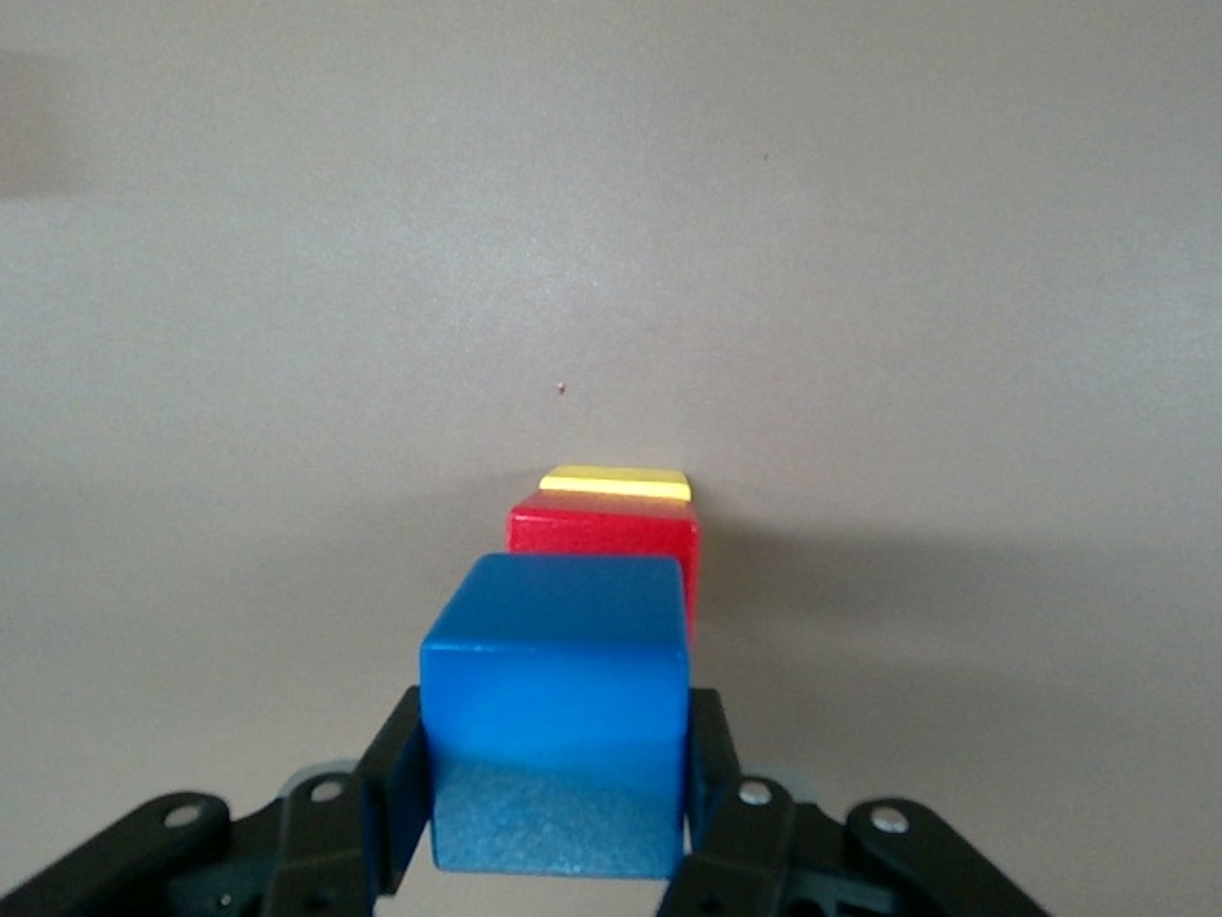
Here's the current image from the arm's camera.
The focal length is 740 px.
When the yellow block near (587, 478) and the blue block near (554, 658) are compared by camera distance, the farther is the yellow block.
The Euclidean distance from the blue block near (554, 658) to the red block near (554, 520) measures 6.3 cm.
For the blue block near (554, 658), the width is 4.9 cm.
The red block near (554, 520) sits 19.2 cm from the camera.
